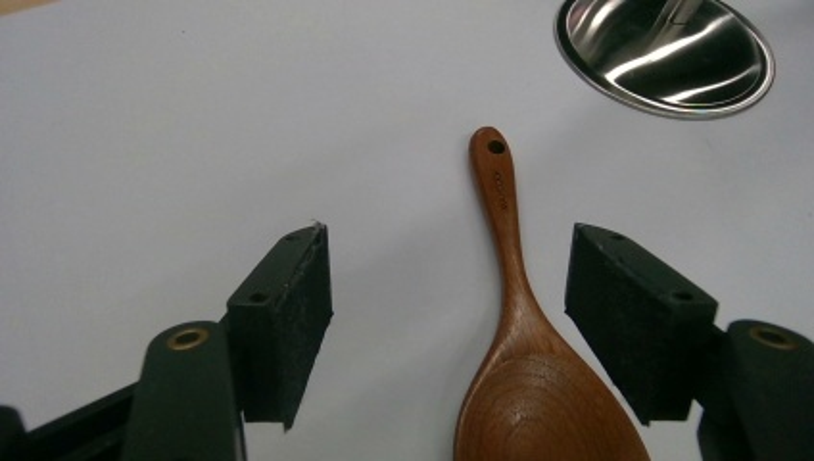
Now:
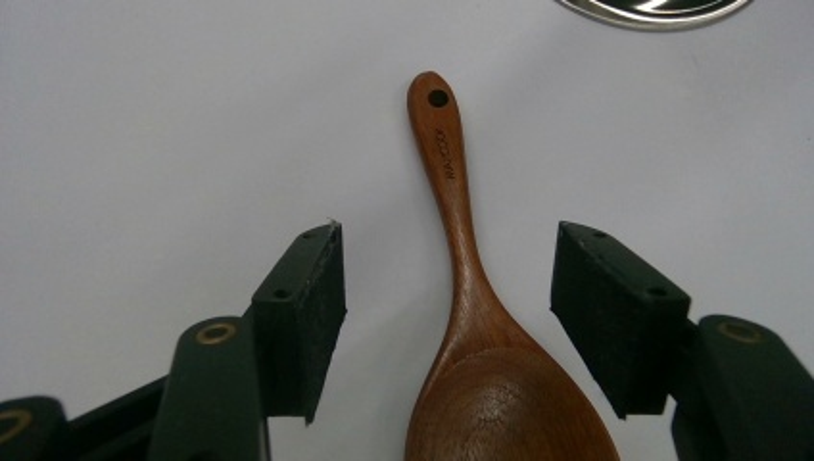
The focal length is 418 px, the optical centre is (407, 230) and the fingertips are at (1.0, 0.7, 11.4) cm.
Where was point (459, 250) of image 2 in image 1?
[510, 268]
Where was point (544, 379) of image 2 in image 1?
[580, 384]
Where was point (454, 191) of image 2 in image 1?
[507, 219]
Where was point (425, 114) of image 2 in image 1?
[484, 158]
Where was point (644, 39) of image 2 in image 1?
[667, 123]
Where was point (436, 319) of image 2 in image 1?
[485, 326]
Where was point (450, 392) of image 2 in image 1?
[497, 388]
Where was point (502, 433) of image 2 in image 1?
[541, 432]
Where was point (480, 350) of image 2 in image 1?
[527, 353]
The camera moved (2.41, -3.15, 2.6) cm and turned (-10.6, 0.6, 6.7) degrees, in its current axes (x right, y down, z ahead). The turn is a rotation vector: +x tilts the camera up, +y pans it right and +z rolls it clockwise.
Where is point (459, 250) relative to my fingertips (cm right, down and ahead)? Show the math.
Match in image 1: (510, 268)
Lens distortion: small
Without the rotation = (510, 268) rotated by (10.6, -0.6, -6.7) degrees = (505, 179)
Shift in y = 179 - 250 = -71 px
Pixels from centre = 179 - 230 = -51 px
Depth = (focal length × move down - pixels from centre × move ahead) / shift = (418 × (-3.15) - (-51) × 2.6) / (-71) = (-1316.7 - (-132.6)) / (-71) = -1184.1 / (-71) = 16.7 cm
Right of the camera = (x - centre x) × depth / focal length = (459 - 407) × 16.7 / 418 = 2.1 cm
Down from the camera = (y - centre y) × depth / focal length = (250 - 230) × 16.7 / 418 = 0.8 cm
Offset = (right, down, depth) - fingertips = (2.1, 0.8, 16.7) - (1.0, 0.7, 11.4) = (1.1, 0.1, 5.3) cm
Between the fingers? no
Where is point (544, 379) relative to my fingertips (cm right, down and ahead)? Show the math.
Match in image 1: (580, 384)
Lens distortion: small
Without the rotation = (580, 384) rotated by (10.6, -0.6, -6.7) degrees = (579, 281)
Shift in y = 281 - 379 = -98 px
Pixels from centre = 281 - 230 = 51 px
Depth = (focal length × move down - pixels from centre × move ahead) / shift = (418 × (-3.15) - 51 × 2.6) / (-98) = (-1316.7 - 132.6) / (-98) = -1449.3 / (-98) = 14.8 cm
Right of the camera = (x - centre x) × depth / focal length = (544 - 407) × 14.8 / 418 = 4.9 cm
Down from the camera = (y - centre y) × depth / focal length = (379 - 230) × 14.8 / 418 = 5.3 cm
Offset = (right, down, depth) - fingertips = (4.9, 5.3, 14.8) - (1.0, 0.7, 11.4) = (3.9, 4.6, 3.4) cm
Between the fingers? no
